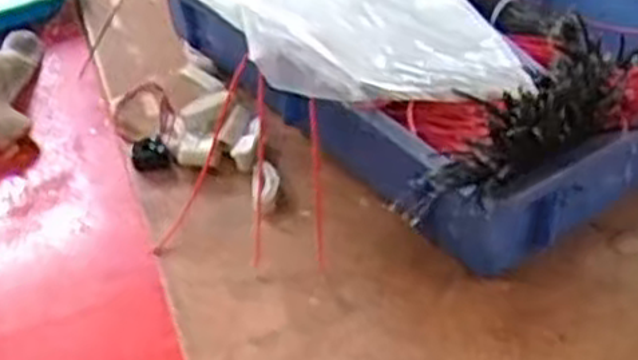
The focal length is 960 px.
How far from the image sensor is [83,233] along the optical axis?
0.67 meters

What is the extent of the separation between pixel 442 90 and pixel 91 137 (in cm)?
29.2

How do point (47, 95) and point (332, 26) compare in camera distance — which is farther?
point (47, 95)

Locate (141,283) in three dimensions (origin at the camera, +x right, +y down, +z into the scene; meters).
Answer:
(-0.114, 0.066, 0.623)

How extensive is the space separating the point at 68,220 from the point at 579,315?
0.35m

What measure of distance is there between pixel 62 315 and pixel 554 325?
1.002 ft

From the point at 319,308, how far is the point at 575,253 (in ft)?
0.54

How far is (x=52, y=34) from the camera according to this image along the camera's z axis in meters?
0.87

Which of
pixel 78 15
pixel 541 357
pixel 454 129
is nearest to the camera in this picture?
pixel 541 357

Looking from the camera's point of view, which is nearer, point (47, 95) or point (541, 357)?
point (541, 357)

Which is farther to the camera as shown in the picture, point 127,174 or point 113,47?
point 113,47

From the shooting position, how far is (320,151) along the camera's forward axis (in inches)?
25.99

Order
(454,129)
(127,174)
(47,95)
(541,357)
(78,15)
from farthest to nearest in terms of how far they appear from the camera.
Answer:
(78,15), (47,95), (127,174), (454,129), (541,357)

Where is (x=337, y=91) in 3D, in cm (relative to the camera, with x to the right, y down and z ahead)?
(1.2, -5.6, 61.0)

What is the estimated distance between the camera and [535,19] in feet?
2.50

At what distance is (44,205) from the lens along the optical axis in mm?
704

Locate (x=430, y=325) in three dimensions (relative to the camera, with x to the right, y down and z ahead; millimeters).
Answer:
(65, 85, 566)

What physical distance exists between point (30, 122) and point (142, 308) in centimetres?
23.8

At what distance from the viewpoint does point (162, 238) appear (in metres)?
0.65

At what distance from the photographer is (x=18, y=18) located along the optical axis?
2.891 ft

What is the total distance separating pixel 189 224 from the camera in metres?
0.65

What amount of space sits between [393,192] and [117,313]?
0.20 metres

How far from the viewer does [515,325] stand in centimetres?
56.6
